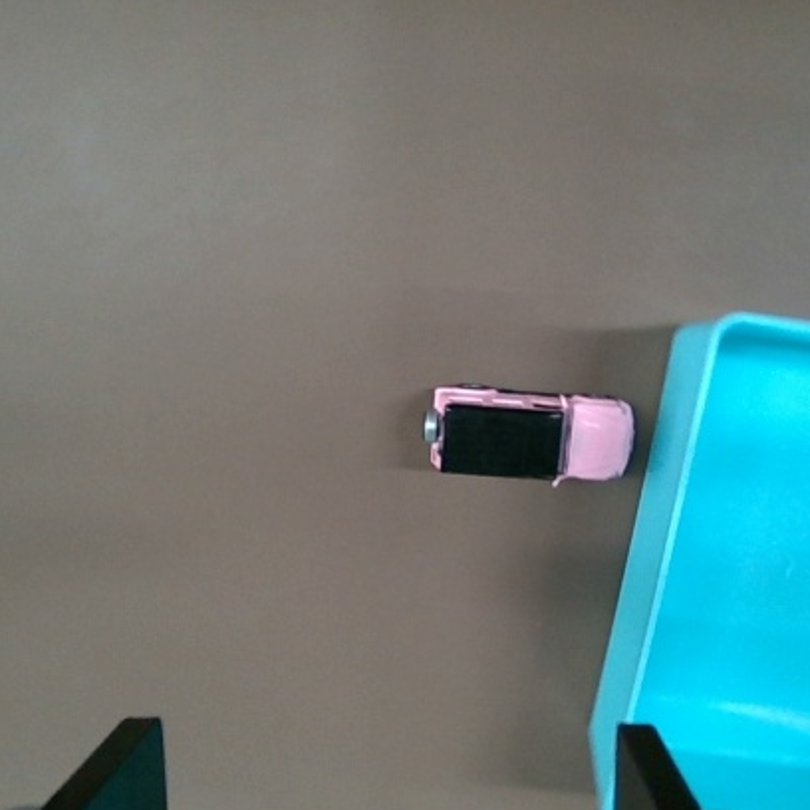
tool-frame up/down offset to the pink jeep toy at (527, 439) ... up by 1.5 in
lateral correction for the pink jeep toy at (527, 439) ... right by 2.4 in
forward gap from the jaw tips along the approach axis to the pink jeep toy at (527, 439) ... 11.8 in
